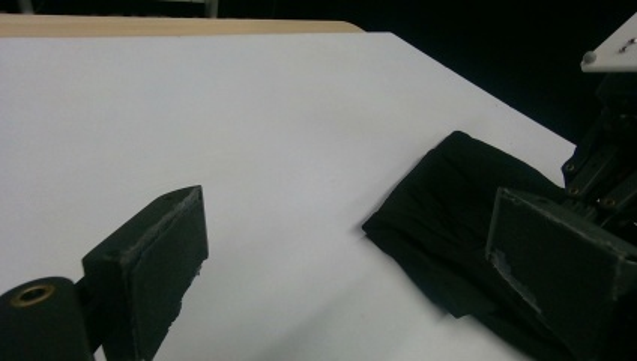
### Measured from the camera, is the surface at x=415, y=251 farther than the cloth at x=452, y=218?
no

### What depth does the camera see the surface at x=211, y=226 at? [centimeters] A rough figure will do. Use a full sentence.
In camera coordinates, the surface at x=211, y=226 has a depth of 19 centimeters.

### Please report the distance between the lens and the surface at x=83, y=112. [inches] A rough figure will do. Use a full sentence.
The camera is separated from the surface at x=83, y=112 by 9 inches.

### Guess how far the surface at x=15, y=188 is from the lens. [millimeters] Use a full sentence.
The camera sees the surface at x=15, y=188 at a depth of 172 millimeters.

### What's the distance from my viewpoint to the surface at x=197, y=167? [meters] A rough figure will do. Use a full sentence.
The camera sees the surface at x=197, y=167 at a depth of 0.22 meters.

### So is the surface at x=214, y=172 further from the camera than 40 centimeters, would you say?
no

